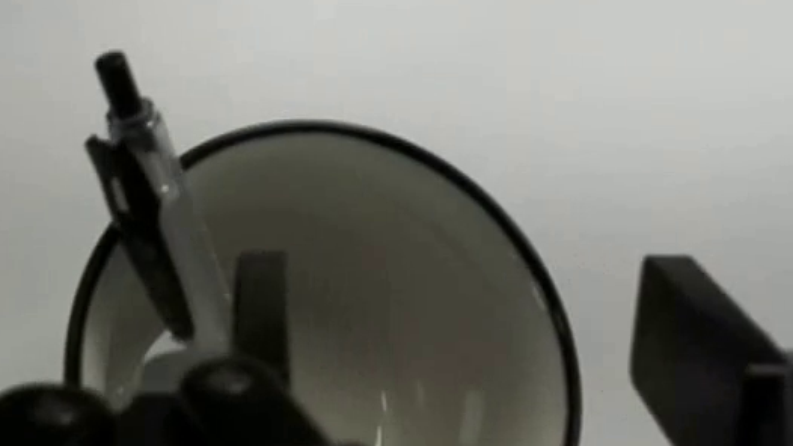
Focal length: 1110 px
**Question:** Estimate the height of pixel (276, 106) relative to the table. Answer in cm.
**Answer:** 0.0 centimeters

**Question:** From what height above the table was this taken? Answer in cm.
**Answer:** 27.3 centimeters

